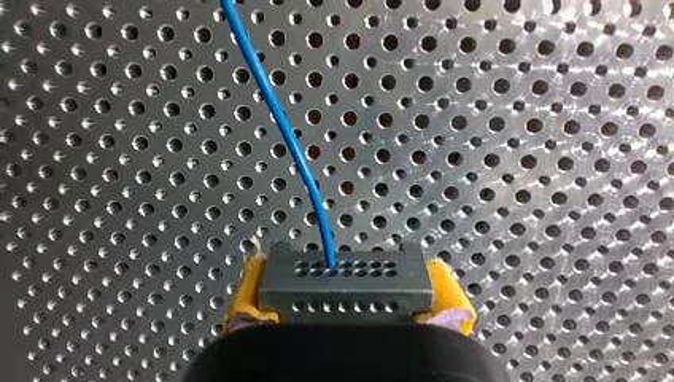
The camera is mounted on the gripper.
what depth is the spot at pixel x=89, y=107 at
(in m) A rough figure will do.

0.27m.

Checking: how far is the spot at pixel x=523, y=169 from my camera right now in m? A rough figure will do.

0.27m.

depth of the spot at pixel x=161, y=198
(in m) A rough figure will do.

0.29m.

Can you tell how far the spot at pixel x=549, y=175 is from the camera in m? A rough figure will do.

0.27m.

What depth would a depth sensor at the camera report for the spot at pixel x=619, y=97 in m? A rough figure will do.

0.26m.

